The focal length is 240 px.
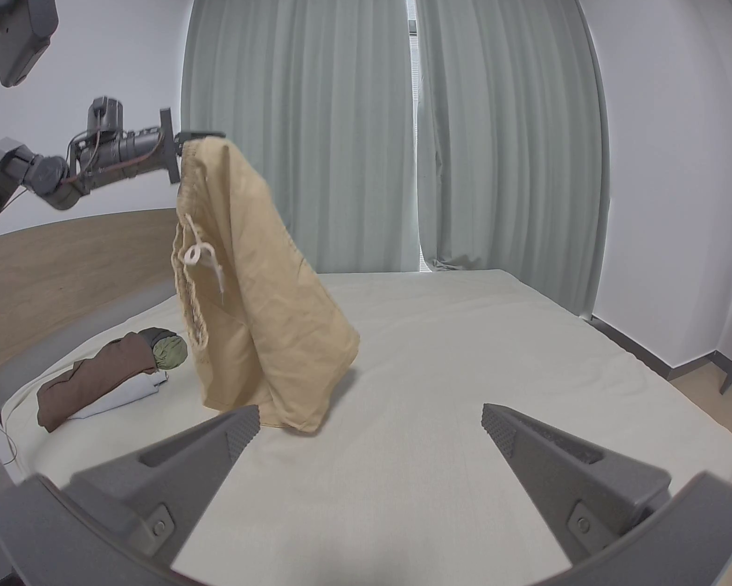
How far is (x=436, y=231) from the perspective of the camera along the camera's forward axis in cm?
138.3

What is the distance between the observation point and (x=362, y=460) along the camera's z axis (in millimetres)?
342

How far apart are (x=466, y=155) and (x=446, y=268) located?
0.676 metres

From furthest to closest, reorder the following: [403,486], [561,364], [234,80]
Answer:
1. [234,80]
2. [561,364]
3. [403,486]

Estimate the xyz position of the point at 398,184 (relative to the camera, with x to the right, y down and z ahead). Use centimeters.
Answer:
(18.2, -61.7, 129.6)

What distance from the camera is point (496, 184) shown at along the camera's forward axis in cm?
125.1

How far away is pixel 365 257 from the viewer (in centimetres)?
147.6

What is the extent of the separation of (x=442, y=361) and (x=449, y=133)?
121.1 cm

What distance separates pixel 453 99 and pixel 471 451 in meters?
1.539

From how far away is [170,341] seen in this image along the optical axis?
2.042ft

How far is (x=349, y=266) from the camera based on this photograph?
1502 millimetres

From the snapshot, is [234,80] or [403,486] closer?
[403,486]

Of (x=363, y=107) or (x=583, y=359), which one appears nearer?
(x=583, y=359)

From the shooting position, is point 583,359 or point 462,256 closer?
point 583,359

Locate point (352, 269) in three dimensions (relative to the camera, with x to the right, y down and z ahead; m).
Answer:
(-0.088, -0.148, 1.508)

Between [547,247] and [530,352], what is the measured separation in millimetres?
1108

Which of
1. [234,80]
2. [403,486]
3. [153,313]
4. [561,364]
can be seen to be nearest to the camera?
[403,486]

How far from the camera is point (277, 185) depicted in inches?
52.29

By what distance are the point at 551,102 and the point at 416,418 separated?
182.6cm

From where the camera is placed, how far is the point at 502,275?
1308mm

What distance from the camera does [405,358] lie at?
605mm

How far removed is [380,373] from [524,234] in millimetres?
1341

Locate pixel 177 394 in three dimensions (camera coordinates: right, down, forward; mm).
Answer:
(-452, 245, 465)
